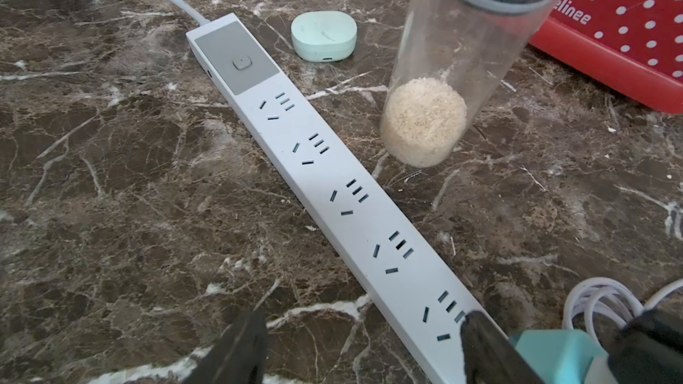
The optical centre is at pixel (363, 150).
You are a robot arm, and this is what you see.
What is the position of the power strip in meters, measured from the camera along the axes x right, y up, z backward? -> [-0.017, -0.019, -0.202]
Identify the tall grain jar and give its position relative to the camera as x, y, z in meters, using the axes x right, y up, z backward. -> [0.046, 0.041, -0.158]
